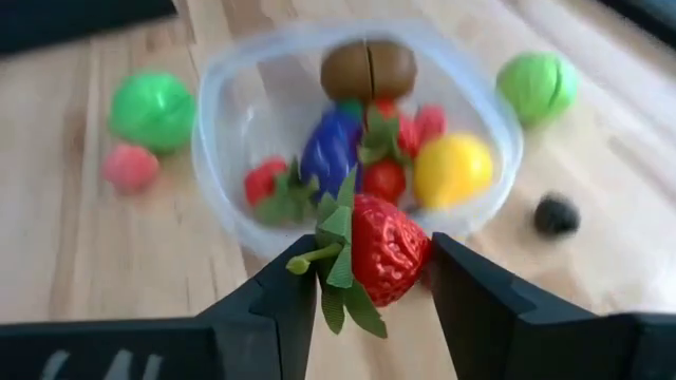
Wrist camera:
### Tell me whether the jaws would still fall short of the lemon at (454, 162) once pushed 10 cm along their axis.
no

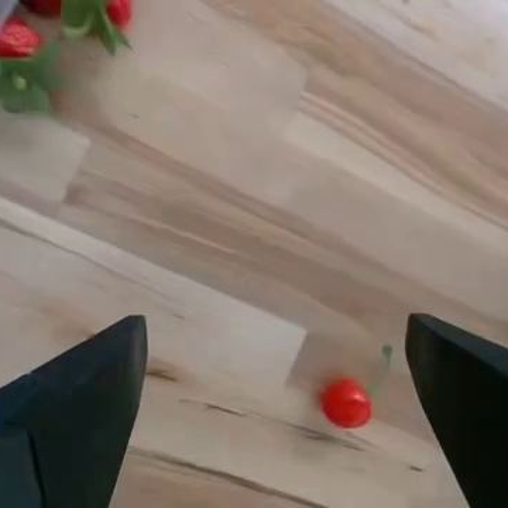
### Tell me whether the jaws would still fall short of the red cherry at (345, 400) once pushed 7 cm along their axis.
yes

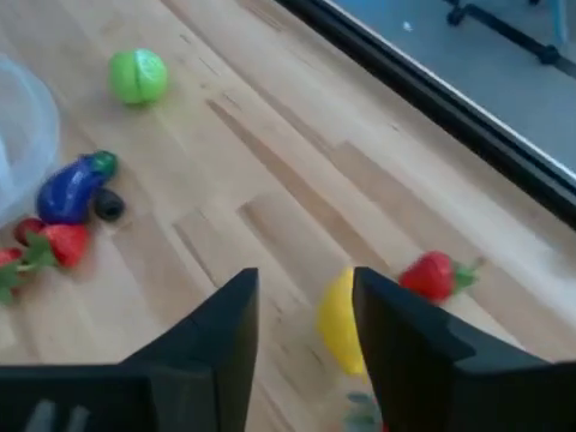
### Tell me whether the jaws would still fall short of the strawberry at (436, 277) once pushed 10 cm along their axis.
yes

